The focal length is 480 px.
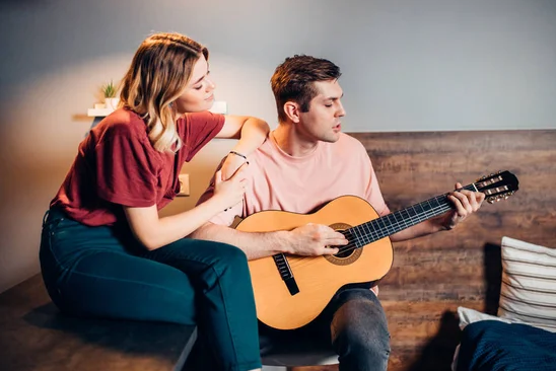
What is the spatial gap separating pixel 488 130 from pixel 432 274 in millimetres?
657

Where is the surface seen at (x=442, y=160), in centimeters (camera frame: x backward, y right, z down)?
(-200, 70, -11)

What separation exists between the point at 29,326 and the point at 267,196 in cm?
83

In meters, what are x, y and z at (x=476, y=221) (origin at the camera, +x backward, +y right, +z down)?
(-2.00, 0.84, 0.15)

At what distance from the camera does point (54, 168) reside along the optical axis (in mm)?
2143

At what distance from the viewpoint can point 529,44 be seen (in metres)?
2.01

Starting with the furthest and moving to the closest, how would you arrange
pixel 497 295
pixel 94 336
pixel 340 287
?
1. pixel 497 295
2. pixel 340 287
3. pixel 94 336

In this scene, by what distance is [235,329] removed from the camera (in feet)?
3.67

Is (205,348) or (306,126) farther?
(306,126)

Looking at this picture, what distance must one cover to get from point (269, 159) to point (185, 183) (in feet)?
1.70

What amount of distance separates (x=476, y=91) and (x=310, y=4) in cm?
81

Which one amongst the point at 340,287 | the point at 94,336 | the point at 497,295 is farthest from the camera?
the point at 497,295

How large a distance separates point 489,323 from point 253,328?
1.10 meters

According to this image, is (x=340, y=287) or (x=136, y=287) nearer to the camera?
(x=136, y=287)

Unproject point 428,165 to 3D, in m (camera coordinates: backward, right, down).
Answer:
(-2.01, 0.64, -0.08)

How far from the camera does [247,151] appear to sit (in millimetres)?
1577

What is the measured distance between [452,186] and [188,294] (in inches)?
51.1

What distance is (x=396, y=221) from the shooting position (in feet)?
5.13

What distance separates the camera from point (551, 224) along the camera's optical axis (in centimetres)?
199

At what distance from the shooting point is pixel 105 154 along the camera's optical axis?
116 centimetres

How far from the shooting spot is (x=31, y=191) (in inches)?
84.8

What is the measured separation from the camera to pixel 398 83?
2052 millimetres
